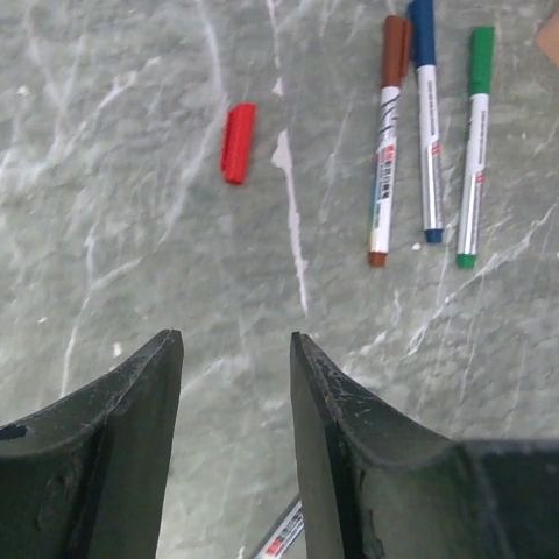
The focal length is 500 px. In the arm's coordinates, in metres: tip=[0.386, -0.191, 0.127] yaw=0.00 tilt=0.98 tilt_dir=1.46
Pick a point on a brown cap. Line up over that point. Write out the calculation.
Brown cap: at (397, 23)
Where the gripper would land: (208, 333)
Offset right in the image ≈ 0.101 m
Offset up in the image ≈ 0.173 m
Image right, in the arm's axes = (cos(yaw), sin(yaw)) = (cos(0.00), sin(0.00)) = (1.000, 0.000)
Image up, in the arm's axes = (-sin(yaw), cos(yaw)) = (0.000, 1.000)
Move = offset right × image right + offset up × image up = 0.101 × (1.000, 0.000) + 0.173 × (0.000, 1.000) = (0.101, 0.173) m
Target = tip + move = (0.386, -0.191) + (0.101, 0.173) = (0.487, -0.018) m
Length of the move = √(0.101² + 0.173²) = 0.200 m
Already lined up (within 0.02 m)? 0.200 ≥ 0.02, so no
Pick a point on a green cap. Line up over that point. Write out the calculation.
Green cap: at (482, 37)
Where the gripper would land: (208, 333)
Offset right in the image ≈ 0.153 m
Offset up in the image ≈ 0.171 m
Image right, in the arm's axes = (cos(yaw), sin(yaw)) = (cos(0.00), sin(0.00)) = (1.000, 0.000)
Image up, in the arm's axes = (-sin(yaw), cos(yaw)) = (0.000, 1.000)
Move = offset right × image right + offset up × image up = 0.153 × (1.000, 0.000) + 0.171 × (0.000, 1.000) = (0.153, 0.171) m
Target = tip + move = (0.386, -0.191) + (0.153, 0.171) = (0.539, -0.020) m
Length of the move = √(0.153² + 0.171²) = 0.229 m
Already lined up (within 0.02 m)? 0.229 ≥ 0.02, so no
